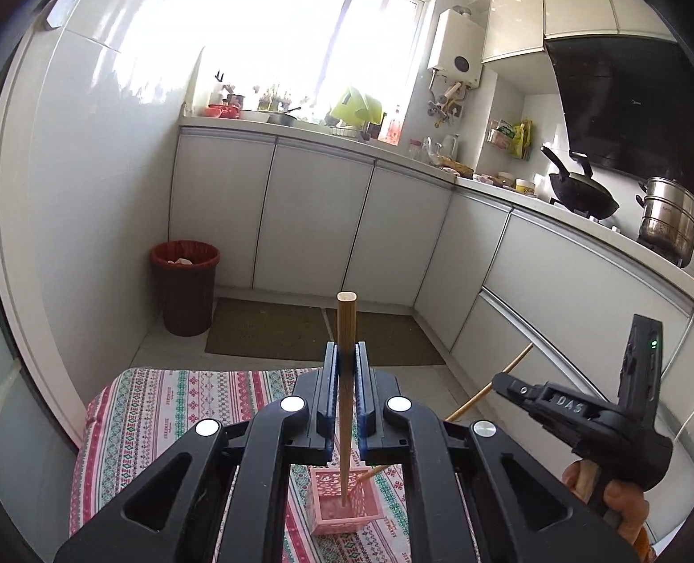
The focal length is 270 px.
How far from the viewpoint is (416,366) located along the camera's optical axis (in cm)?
110.0

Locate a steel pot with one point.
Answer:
(669,219)

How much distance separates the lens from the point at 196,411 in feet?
1.275

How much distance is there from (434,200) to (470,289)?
443mm

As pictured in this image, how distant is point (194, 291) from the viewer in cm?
84.1

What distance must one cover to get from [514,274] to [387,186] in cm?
62.4

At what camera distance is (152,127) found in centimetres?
58.0

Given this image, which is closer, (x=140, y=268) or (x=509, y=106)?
(x=140, y=268)

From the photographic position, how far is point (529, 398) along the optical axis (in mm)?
141

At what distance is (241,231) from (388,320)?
0.835 m

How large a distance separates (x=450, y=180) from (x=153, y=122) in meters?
1.198

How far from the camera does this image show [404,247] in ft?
4.122

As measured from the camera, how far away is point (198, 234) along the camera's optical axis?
3.303ft

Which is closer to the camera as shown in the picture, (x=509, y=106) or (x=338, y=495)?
(x=338, y=495)

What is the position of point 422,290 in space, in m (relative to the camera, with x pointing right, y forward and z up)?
(0.385, 1.364, -0.046)

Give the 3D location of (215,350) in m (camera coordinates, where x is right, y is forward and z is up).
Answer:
(-0.474, 0.889, -0.249)

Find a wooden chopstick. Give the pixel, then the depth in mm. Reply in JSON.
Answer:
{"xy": [347, 323], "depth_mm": 104}

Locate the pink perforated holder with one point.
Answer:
(346,500)

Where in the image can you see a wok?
[582,193]

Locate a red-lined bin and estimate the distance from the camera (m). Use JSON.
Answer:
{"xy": [186, 286], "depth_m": 0.810}

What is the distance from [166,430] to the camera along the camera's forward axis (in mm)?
329

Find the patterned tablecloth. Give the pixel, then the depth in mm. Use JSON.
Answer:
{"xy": [179, 420], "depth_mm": 357}

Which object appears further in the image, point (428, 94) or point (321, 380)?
point (428, 94)
